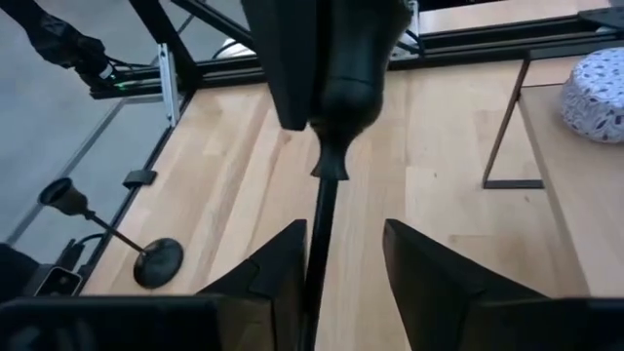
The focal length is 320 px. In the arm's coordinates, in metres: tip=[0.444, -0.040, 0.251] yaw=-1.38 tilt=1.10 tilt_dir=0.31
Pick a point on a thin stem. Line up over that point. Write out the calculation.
Thin stem: pixel (323, 220)
Where the gripper would land: (344, 230)
Gap right in the image ≈ -0.002 m
Gap up in the image ≈ -0.008 m (measured parallel to the ground, though from here the point appears above the landing spot)
Image right, in the arm's axes = (cos(yaw), sin(yaw)) = (cos(-1.38), sin(-1.38)) = (0.190, -0.982)
Image up, in the arm's axes = (-sin(yaw), cos(yaw)) = (0.982, 0.190)
Move = gap right × image right + gap up × image up = -0.002 × (0.190, -0.982) + (-0.008) × (0.982, 0.190) = (-0.008, 0.000) m
Goal = tip + move = (0.444, -0.040) + (-0.008, 0.000) = (0.436, -0.040) m
Length of the move = √((-0.008)² + 0.000²) = 0.008 m
Lined up before moving (within 0.02 m)? 0.008 < 0.02, so yes
